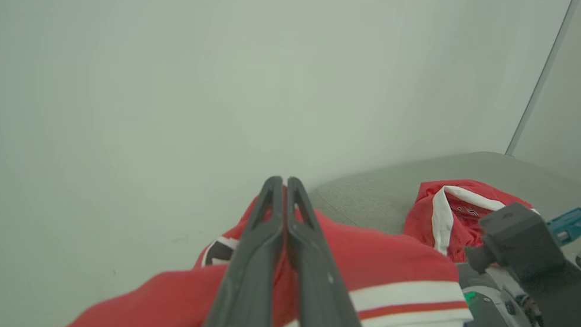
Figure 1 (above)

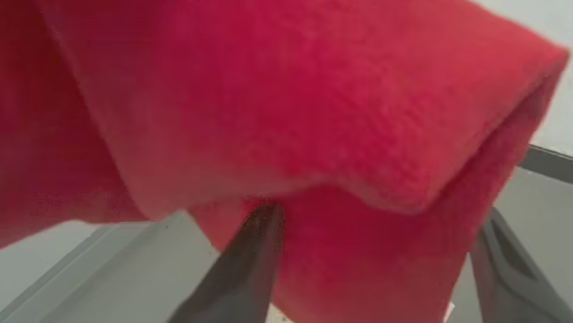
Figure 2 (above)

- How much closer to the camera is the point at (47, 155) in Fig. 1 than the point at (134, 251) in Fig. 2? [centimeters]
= 38.0
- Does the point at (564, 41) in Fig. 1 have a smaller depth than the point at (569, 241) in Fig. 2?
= No
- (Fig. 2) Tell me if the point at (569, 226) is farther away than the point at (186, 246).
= No
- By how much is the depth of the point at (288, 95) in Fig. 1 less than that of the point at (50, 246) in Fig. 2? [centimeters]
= 10.5
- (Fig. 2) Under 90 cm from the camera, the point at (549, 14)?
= Yes
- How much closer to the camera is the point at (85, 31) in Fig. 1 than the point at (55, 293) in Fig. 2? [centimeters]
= 36.5
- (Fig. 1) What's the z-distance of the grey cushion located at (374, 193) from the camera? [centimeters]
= 64.6
